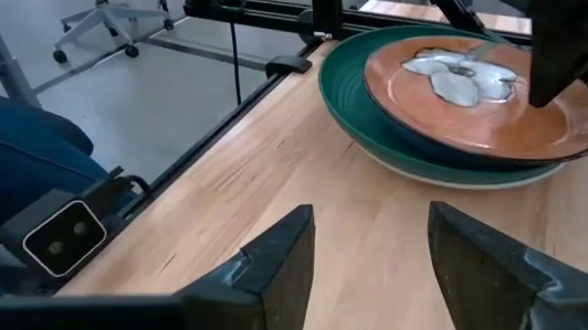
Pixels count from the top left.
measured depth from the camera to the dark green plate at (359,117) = 34.4 centimeters
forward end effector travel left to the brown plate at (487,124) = 20.6 centimeters
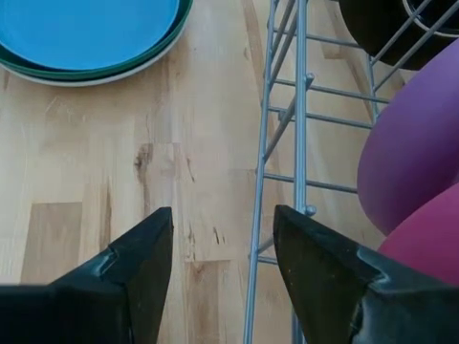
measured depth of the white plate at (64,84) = 29.2 centimeters
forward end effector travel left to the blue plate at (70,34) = 27.0 centimeters
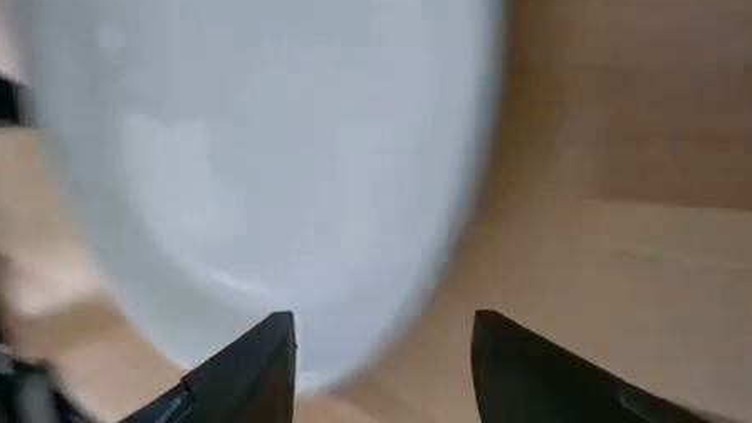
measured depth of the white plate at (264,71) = 18.1 centimeters
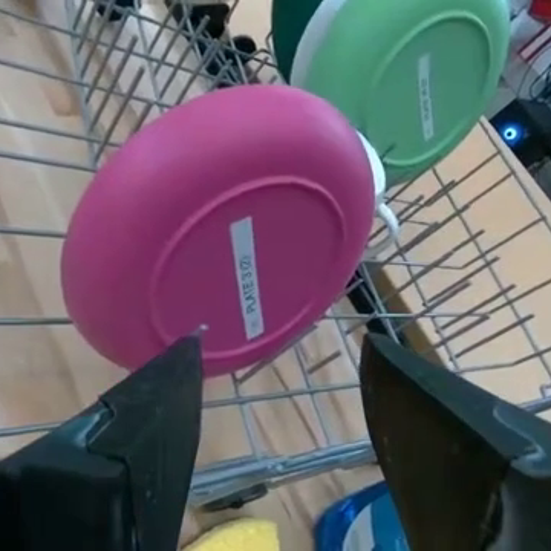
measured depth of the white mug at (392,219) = 44.7 centimeters
